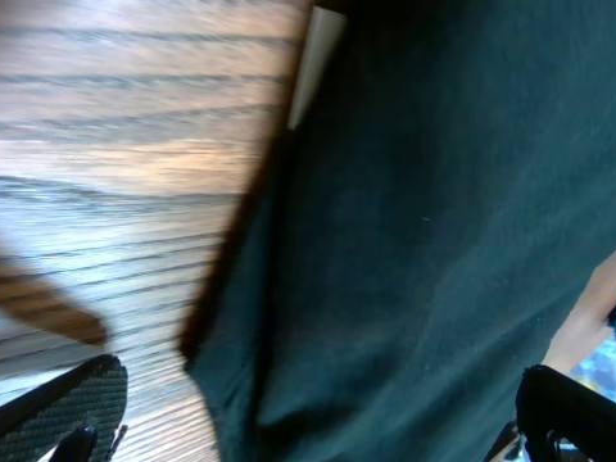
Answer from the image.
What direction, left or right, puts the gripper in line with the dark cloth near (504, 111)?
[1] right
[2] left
[1] right

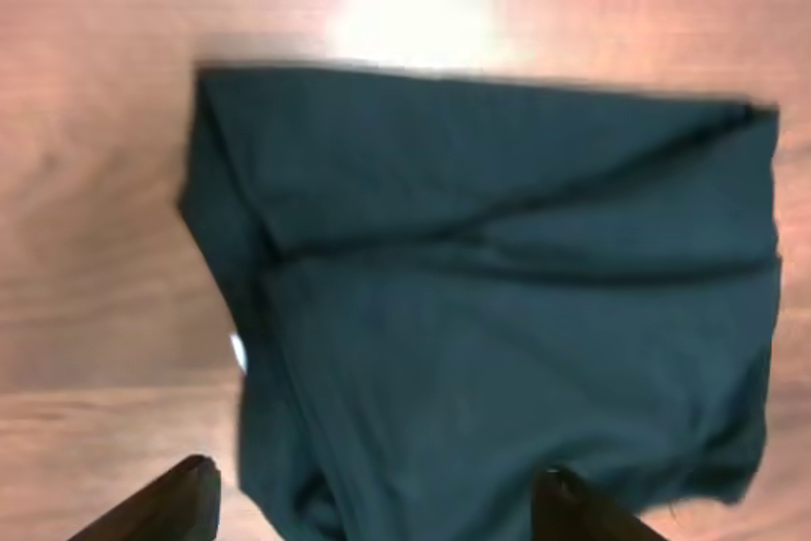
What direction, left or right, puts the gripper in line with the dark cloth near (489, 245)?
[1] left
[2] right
[2] right

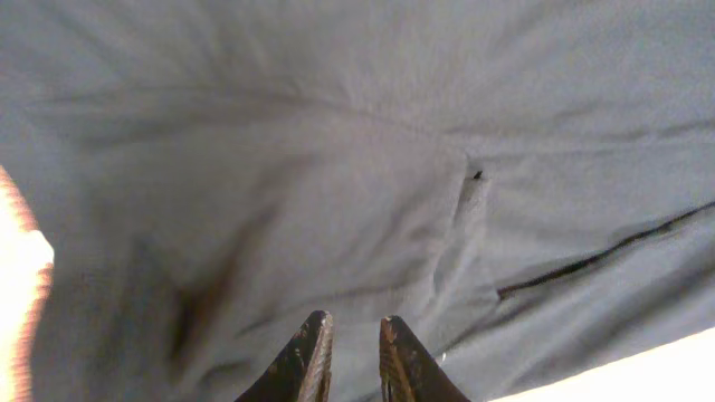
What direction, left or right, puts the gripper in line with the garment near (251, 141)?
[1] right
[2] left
[2] left

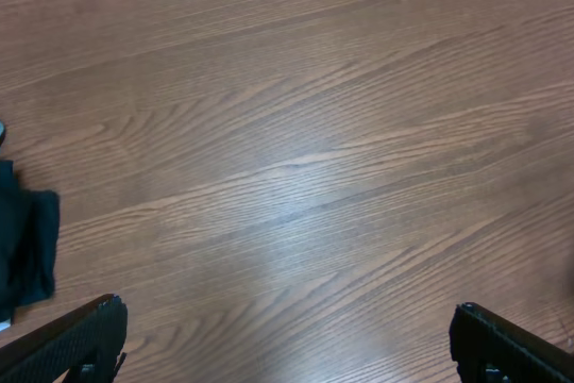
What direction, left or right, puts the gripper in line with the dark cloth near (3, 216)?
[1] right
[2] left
[2] left

